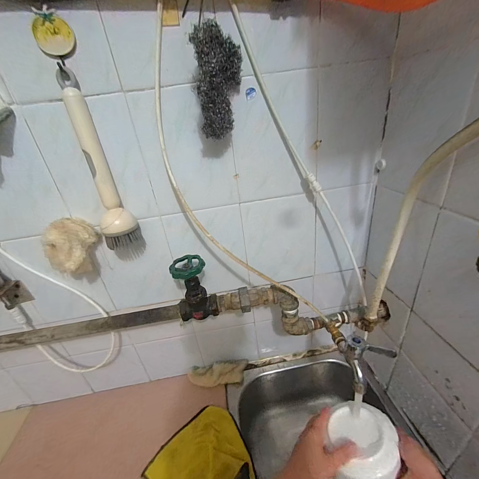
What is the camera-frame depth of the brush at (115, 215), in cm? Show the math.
Edges: (56, 61), (134, 243)
Actual span across the view: about 31.2 cm
Span in pixels = sqrt((134 - 56)^2 + (243 - 61)^2) = 198 px
Focal length: about 240 px
Distance from the camera = focal length * actual span / span in pixels = 240 * 31.2 / 198 = 37.8 cm
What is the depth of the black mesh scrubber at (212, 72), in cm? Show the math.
Edges: (208, 18), (223, 138)
Actual span across the view: about 16.8 cm
Span in pixels = sqrt((223 - 208)^2 + (138 - 18)^2) = 121 px
Distance from the camera = focal length * actual span / span in pixels = 240 * 16.8 / 121 = 33.3 cm
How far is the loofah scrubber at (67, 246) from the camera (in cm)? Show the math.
Edges: (41, 240), (100, 240)
Actual span across the view: about 10.2 cm
Span in pixels = 100 - 41 = 59 px
Distance from the camera = focal length * actual span / span in pixels = 240 * 10.2 / 59 = 41.5 cm
